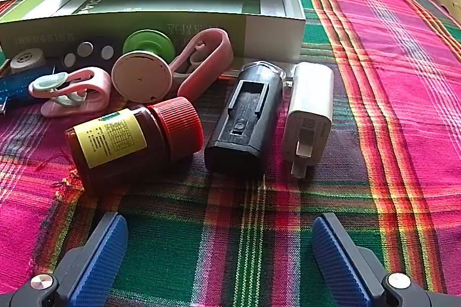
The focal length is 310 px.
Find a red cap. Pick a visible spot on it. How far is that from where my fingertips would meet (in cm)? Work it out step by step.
Where the fingertips would meet: at (219, 224), depth ≈ 12.9 cm
Red cap: at (179, 127), depth ≈ 13.1 cm
Forward = object depth - fingertip depth = 13.1 - 12.9 = 0.2 cm
Right of the fingertips ≈ -1.7 cm
Down from the fingertips ≈ -4.1 cm
Straight-line distance = √(forward² + right² + down²) = √(0.2² + (-1.7)² + (-4.1)²) = 4.4 cm
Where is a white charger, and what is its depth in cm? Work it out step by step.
Location: (311, 115)
Edge pixels: (286, 117), (331, 125)
Apparent span = √((331 - 286)² + (125 - 117)²) = 46 px
Real span ≈ 1.9 cm
Depth = focal length · real span / apparent span = 310 · 1.9 / 46 = 12.8 cm
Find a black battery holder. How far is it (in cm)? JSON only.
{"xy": [245, 122], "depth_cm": 14.0}
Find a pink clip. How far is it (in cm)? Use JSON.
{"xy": [74, 92], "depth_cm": 16.1}
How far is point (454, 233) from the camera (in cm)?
11.4
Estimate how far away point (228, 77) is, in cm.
18.9
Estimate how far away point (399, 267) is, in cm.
10.7
